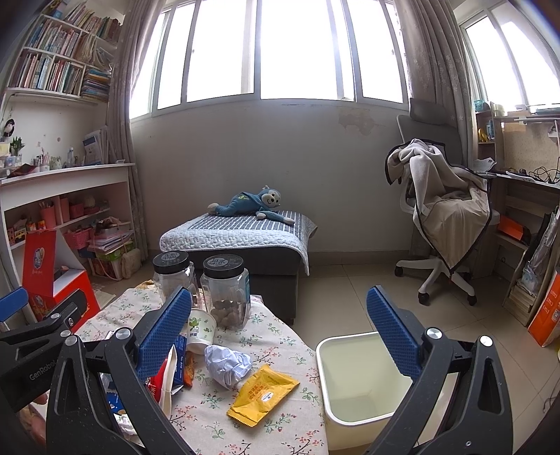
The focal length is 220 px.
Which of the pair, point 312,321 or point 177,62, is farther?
point 177,62

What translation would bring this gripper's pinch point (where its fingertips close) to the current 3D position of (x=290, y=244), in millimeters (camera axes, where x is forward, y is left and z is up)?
(586, -32, -16)

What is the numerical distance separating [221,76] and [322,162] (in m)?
0.902

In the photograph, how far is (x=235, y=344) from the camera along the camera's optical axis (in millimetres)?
418

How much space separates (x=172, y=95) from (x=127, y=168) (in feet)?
1.964

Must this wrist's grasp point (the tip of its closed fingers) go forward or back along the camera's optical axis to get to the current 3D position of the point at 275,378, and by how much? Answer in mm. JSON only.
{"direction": "forward", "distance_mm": 186}

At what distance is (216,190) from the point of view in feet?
4.297

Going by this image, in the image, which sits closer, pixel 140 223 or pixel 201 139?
pixel 201 139

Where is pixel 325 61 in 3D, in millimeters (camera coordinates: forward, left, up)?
(1099, -303, 1120)

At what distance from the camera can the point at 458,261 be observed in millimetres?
678

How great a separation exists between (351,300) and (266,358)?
28.58 inches

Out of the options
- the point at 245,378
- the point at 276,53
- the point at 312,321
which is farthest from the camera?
the point at 276,53

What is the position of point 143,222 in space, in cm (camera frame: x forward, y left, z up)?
(134.6, 99.1, 4.4)

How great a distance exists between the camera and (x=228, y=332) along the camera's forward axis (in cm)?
44.9

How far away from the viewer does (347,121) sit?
116.8cm

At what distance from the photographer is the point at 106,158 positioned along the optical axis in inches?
43.07

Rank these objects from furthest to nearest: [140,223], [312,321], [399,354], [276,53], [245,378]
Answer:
1. [140,223]
2. [276,53]
3. [312,321]
4. [245,378]
5. [399,354]

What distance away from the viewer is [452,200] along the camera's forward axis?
0.739m

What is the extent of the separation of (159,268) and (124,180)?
1.144 metres

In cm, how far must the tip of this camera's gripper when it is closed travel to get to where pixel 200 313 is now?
35.5

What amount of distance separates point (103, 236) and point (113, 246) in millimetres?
99

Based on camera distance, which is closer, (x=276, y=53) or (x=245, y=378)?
(x=245, y=378)

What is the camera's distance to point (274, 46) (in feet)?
3.502

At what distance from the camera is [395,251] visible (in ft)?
4.492

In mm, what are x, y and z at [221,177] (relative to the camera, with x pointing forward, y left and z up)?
(1287, 366, 317)

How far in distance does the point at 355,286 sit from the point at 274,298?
21.53 inches

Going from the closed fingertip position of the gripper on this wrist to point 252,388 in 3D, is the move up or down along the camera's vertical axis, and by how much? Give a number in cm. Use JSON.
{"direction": "down", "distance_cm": 23.6}
